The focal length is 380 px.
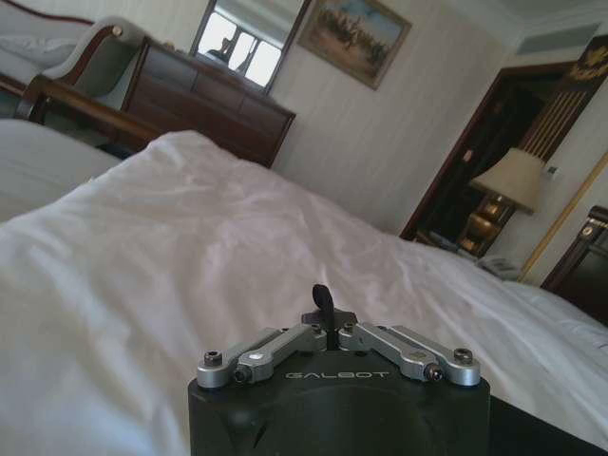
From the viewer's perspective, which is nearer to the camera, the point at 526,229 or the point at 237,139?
the point at 526,229

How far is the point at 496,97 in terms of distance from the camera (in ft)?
10.858

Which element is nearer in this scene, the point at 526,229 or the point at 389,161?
the point at 526,229

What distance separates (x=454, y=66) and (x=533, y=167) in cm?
151.7

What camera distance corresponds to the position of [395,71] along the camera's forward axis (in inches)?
128.62

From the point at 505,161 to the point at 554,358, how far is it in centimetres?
177.8

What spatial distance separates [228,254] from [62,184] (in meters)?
0.626

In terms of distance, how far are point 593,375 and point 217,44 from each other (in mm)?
3112

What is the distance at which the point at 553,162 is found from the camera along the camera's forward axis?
2.440m

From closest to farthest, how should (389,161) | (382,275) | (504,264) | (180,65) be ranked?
(382,275) → (504,264) → (180,65) → (389,161)

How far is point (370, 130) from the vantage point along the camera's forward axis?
3419mm

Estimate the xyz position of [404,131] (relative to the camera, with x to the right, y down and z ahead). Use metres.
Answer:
(0.906, -0.937, 3.461)

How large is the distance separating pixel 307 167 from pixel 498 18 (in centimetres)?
208.7

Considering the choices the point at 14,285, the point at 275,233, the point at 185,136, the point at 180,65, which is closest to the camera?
the point at 14,285

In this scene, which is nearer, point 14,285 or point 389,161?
point 14,285

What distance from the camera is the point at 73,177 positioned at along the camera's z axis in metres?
1.021

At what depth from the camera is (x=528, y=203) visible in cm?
228.4

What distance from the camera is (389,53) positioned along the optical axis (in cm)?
319.9

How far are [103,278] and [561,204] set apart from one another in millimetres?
2570

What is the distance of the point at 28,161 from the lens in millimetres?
969

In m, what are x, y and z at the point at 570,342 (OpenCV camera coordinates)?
(0.717, 0.298, 1.010)

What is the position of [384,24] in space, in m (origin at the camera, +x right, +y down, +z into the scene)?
(0.652, -1.744, 3.112)

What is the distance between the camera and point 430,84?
334.3 cm
